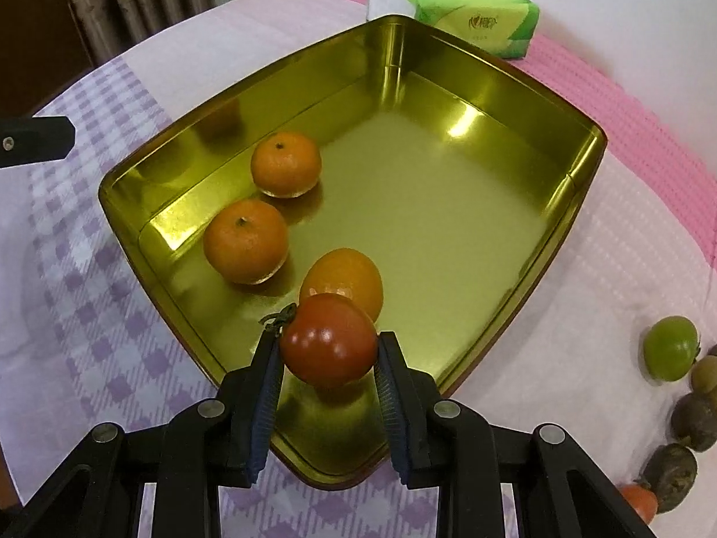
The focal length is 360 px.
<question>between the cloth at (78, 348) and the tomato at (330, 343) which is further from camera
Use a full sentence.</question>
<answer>Of the pair the cloth at (78, 348) and the tomato at (330, 343), the one farther out is the cloth.</answer>
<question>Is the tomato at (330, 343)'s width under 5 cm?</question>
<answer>yes</answer>
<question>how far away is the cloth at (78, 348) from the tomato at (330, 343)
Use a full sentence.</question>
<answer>The direct distance between the tomato at (330, 343) and the cloth at (78, 348) works out to 155 mm.</answer>
